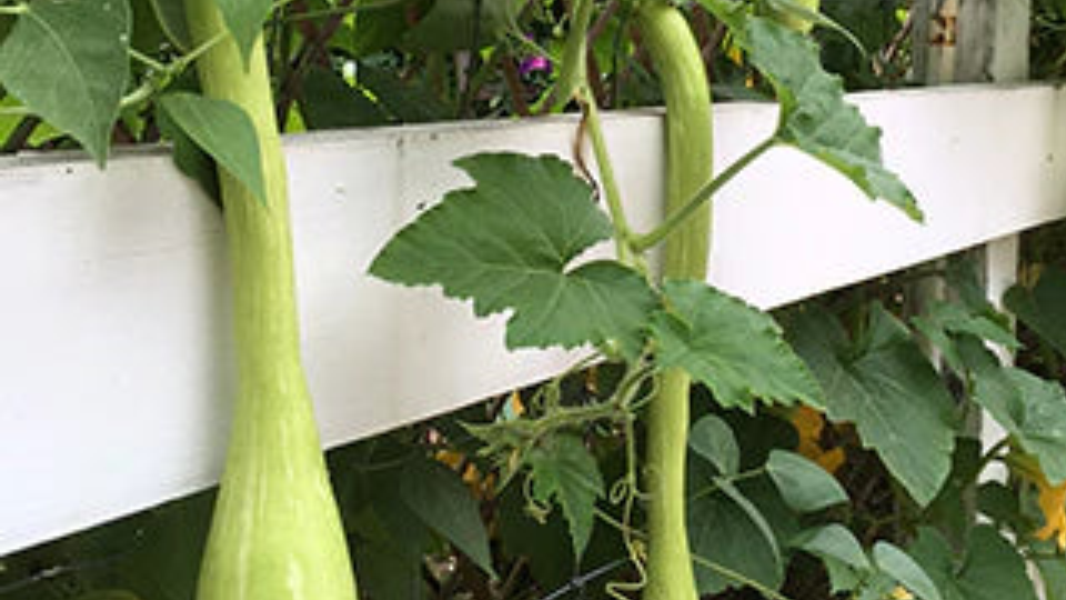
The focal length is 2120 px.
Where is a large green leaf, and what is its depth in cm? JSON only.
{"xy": [524, 255], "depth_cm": 111.5}
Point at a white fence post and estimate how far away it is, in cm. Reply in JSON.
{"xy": [977, 48], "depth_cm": 184.2}
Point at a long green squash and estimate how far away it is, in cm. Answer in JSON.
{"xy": [274, 425], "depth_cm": 101.3}
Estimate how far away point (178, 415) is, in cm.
105.0
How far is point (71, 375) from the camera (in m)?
1.013
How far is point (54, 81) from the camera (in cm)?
95.2
